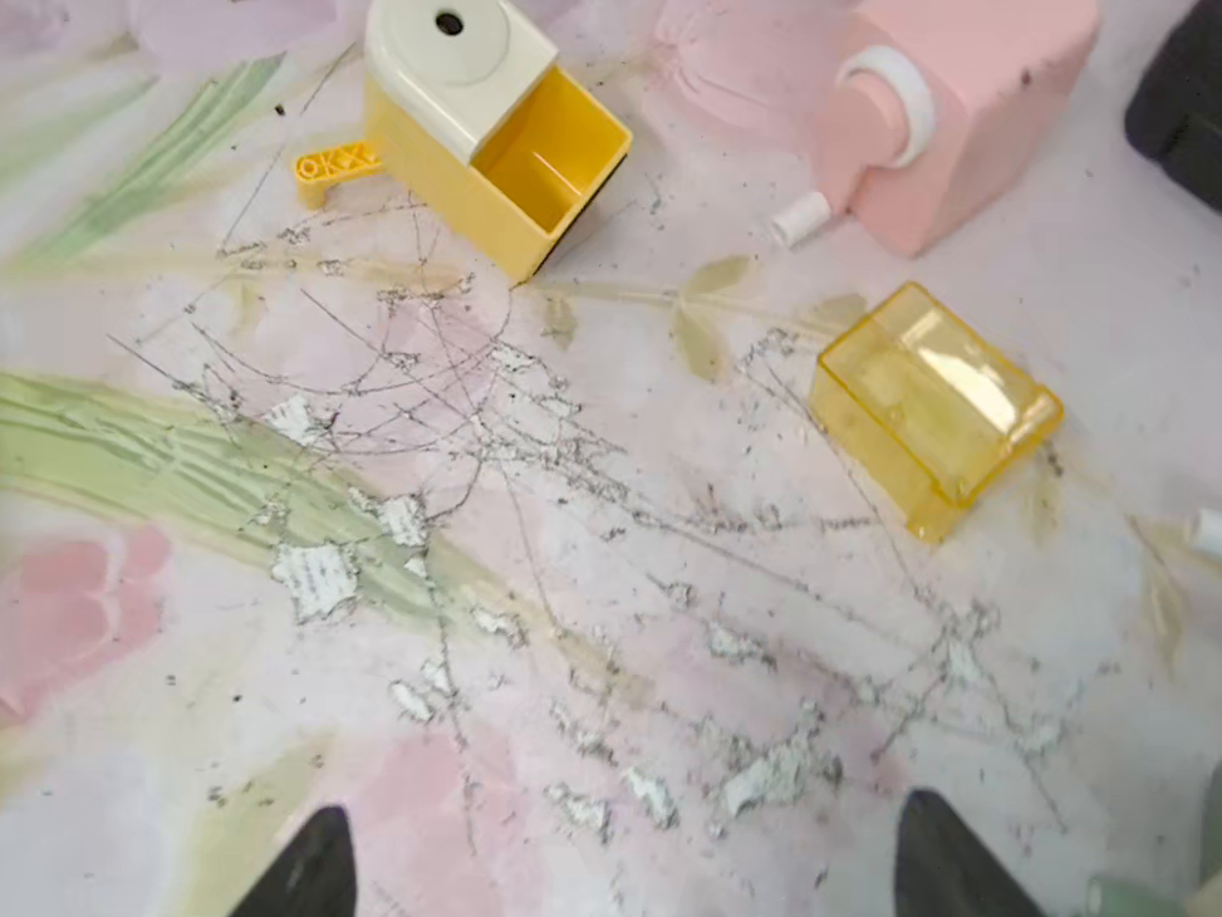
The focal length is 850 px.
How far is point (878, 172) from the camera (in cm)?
28.2
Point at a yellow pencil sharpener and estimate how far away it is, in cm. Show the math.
Position in the image: (490, 137)
Opposite edges: (365, 16), (587, 204)
Size in the image = sqrt((587 - 365)^2 + (204 - 16)^2) = 291 px
Real size ≈ 9.0 cm
Depth = focal length * real size / size in the image = 850 * 9.0 / 291 = 26.3 cm
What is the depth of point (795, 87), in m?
0.343
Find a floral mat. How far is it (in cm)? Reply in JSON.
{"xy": [98, 623], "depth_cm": 26.1}
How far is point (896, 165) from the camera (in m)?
0.263
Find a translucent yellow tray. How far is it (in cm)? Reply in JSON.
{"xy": [936, 405], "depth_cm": 24.7}
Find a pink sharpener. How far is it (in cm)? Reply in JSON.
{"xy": [961, 88], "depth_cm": 24.0}
